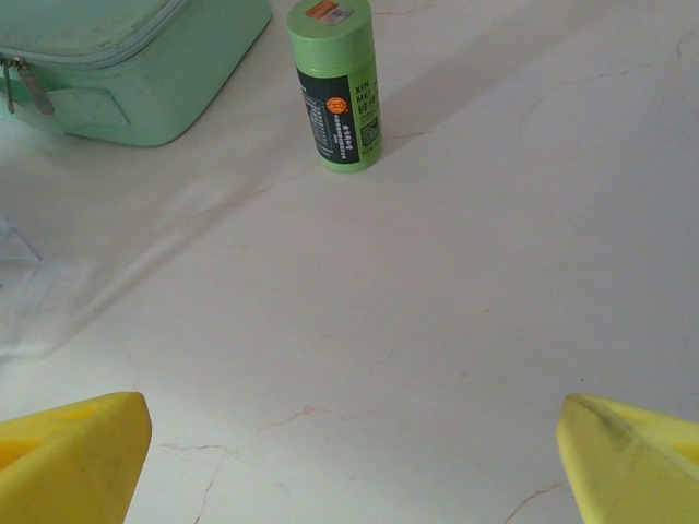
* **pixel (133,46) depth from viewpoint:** 29.9 cm
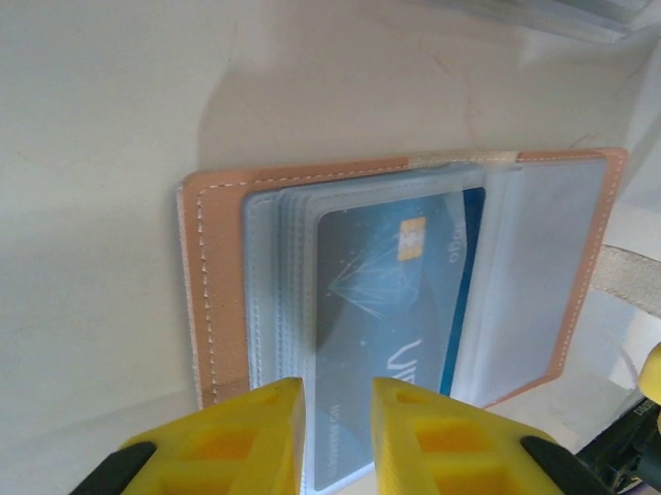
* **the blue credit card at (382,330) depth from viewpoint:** 10.8 cm
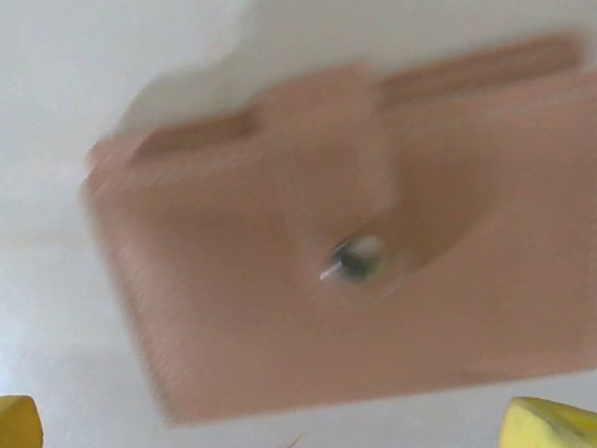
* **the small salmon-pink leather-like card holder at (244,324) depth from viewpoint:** 10.5 cm
